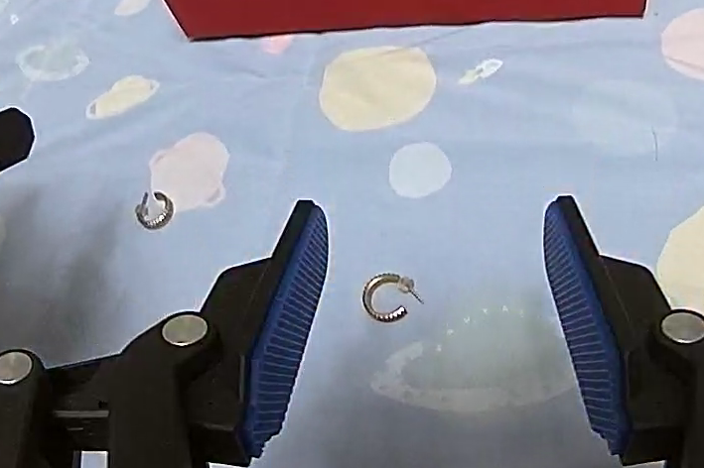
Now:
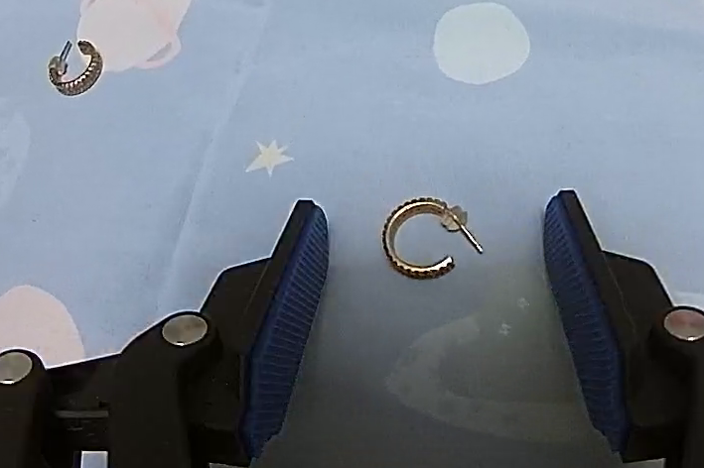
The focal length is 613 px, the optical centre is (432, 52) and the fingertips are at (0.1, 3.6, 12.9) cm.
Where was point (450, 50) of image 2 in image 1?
[399, 177]
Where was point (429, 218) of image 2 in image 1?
[391, 285]
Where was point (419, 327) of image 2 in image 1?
[388, 350]
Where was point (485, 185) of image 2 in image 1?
[424, 263]
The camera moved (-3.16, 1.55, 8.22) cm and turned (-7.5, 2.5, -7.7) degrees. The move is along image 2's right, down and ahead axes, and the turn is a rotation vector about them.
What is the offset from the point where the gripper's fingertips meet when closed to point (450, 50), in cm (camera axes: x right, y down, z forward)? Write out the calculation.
Same point in image 1: (399, 177)
Lens distortion: small
Corrected for the turn = (399, 177) rotated by (7.5, -2.5, 7.7) degrees = (362, 88)
Shift in x = 362 - 450 = -88 px
Pixels from centre = 362 - 432 = -70 px
Depth = (focal length * move right - pixels from centre * move ahead) / shift = (613 * (-3.16) - (-70) * 8.22) / (-88) = (-1937.08 - (-575.4)) / (-88) = -1361.68 / (-88) = 15.5 cm
Right of the camera = (x - centre x) * depth / focal length = (450 - 432) * 15.5 / 613 = 0.5 cm
Down from the camera = (y - centre y) * depth / focal length = (50 - 52) * 15.5 / 613 = -0.1 cm
Offset = (right, down, depth) - fingertips = (0.5, -0.1, 15.5) - (0.1, 3.6, 12.9) = (0.4, -3.7, 2.6) cm
Between the fingers? no
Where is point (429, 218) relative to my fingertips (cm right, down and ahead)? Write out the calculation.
Same point in image 1: (391, 285)
Lens distortion: small
Corrected for the turn = (391, 285) rotated by (7.5, -2.5, 7.7) degrees = (342, 189)
Shift in x = 342 - 429 = -87 px
Pixels from centre = 342 - 432 = -90 px
Depth = (focal length * move right - pixels from centre * move ahead) / shift = (613 * (-3.16) - (-90) * 8.22) / (-87) = (-1937.08 - (-739.8)) / (-87) = -1197.28 / (-87) = 13.8 cm
Right of the camera ≈ -0.1 cm
Down from the camera ≈ 3.9 cm
Offset = (right, down, depth) - fingertips = (-0.1, 3.9, 13.8) - (0.1, 3.6, 12.9) = (-0.2, 0.3, 0.9) cm
Between the fingers? maybe
